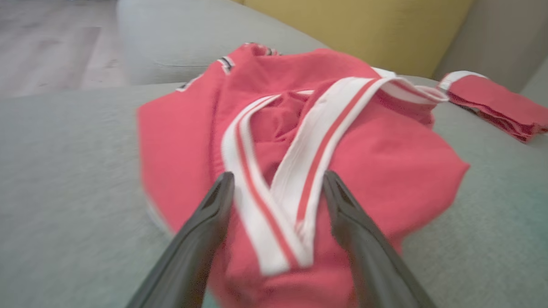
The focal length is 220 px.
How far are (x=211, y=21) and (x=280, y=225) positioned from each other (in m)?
0.716

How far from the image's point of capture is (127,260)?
0.348 ft

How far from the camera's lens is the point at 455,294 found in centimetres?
11.9

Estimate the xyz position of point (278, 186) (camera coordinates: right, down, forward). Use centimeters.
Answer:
(0.2, 1.4, 9.9)

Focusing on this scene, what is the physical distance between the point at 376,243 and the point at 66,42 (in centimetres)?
200.3

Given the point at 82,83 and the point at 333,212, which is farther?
the point at 82,83

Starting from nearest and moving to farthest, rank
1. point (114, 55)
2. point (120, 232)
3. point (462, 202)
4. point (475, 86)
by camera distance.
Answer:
point (120, 232), point (462, 202), point (475, 86), point (114, 55)

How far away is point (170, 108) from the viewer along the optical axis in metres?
0.134

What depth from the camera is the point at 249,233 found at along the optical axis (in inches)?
3.45

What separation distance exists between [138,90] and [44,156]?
0.126m

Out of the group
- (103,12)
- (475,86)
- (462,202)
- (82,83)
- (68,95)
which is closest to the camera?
(462,202)

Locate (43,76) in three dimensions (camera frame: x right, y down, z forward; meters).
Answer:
(-1.077, -0.365, 1.012)

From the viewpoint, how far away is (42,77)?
3.275 feet

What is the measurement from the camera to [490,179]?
203 millimetres

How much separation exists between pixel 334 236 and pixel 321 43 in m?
0.772

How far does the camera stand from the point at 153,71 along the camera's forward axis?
1.475 ft

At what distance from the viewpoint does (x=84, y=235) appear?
0.369 feet

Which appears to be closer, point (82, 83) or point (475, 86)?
point (475, 86)

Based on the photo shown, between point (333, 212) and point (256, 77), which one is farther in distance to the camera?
point (256, 77)

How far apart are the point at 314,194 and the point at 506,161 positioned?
11.31 inches

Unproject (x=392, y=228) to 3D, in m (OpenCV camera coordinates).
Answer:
(0.048, 0.030, 0.088)

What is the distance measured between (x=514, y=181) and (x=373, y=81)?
22.6 cm

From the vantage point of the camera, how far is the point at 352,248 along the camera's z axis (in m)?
0.074
